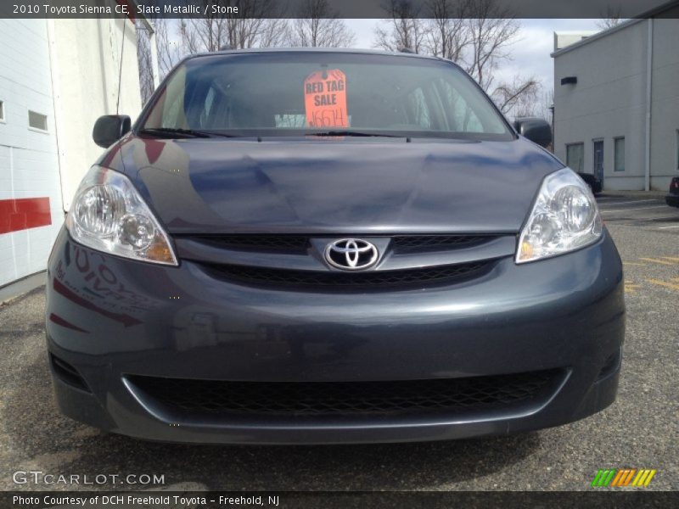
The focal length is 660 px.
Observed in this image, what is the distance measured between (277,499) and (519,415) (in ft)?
2.35

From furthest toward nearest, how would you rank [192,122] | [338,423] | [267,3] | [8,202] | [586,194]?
[267,3]
[8,202]
[192,122]
[586,194]
[338,423]

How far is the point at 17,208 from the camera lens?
6.02 metres

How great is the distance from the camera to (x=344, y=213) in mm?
1852

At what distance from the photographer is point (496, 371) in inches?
67.6

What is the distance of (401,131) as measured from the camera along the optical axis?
2.69 metres

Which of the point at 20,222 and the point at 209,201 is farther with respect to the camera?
the point at 20,222

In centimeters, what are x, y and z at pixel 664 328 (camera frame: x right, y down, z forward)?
(186, 42, 376)

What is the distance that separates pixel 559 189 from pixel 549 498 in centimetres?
93

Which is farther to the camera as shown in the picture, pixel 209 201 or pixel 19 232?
pixel 19 232

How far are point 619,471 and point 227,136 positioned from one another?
5.82 ft

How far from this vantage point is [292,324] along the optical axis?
1.64 meters

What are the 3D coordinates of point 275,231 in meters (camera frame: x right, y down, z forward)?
(-0.18, -0.06, 1.80)

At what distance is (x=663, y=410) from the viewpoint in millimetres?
2518

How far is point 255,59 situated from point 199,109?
49 cm

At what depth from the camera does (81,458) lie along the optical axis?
2131mm

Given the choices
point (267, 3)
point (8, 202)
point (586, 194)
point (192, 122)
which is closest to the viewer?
point (586, 194)

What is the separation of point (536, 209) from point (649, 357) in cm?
166

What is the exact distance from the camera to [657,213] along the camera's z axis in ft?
47.8

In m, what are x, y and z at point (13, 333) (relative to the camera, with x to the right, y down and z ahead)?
(-1.98, 0.48, 3.99)

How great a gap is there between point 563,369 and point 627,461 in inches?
20.7

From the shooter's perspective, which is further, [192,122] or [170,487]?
[192,122]

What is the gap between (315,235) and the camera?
180cm
